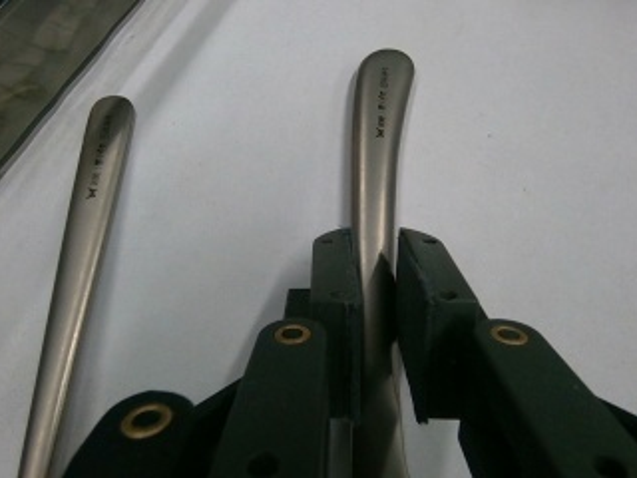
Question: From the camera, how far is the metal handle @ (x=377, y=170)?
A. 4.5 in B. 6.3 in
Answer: A

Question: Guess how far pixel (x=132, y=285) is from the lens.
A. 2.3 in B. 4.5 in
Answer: B

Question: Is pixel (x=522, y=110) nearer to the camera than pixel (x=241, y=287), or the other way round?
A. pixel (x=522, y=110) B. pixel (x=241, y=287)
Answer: B

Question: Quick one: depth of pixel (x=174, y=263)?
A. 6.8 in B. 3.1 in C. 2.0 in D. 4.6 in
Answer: D

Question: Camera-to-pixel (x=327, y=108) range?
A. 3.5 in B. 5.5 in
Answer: B

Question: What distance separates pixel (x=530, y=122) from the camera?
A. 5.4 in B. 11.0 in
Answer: A

